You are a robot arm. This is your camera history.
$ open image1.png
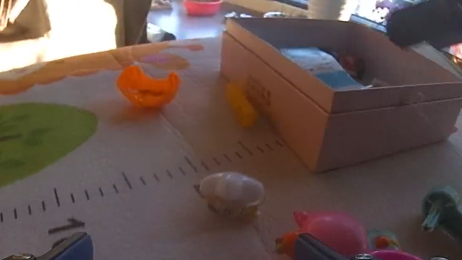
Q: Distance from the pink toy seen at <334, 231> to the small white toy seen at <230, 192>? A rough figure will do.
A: around 0.07m
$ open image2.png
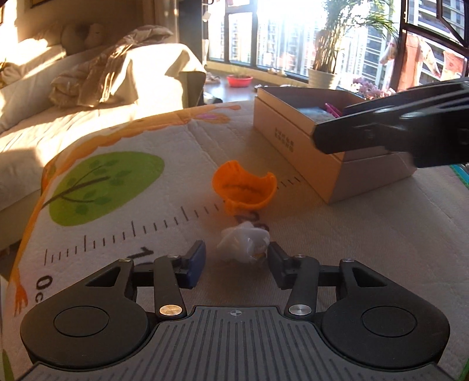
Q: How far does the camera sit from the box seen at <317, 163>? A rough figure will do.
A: around 0.21m
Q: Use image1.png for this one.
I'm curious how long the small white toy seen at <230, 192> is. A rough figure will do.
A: around 0.04m
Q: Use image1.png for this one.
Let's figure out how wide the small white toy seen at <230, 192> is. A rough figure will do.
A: around 0.03m
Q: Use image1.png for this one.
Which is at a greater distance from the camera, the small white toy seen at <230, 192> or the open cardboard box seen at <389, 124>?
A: the open cardboard box
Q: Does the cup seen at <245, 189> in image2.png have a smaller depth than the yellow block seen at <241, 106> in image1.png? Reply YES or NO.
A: YES
